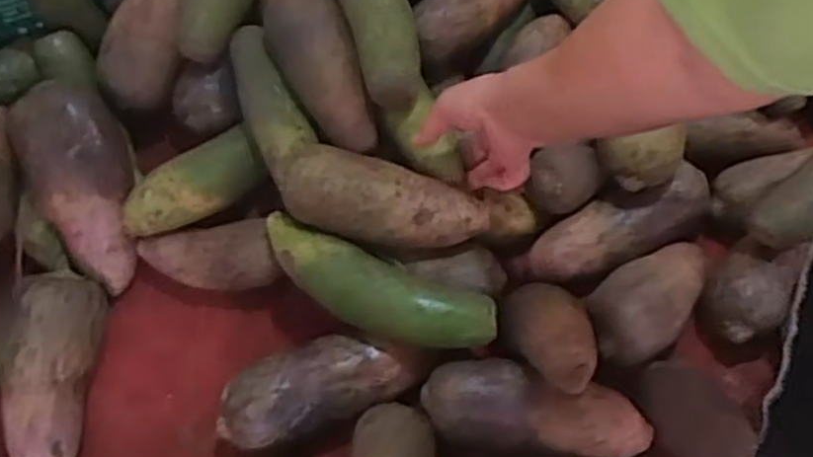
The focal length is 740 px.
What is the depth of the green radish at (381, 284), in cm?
58.8
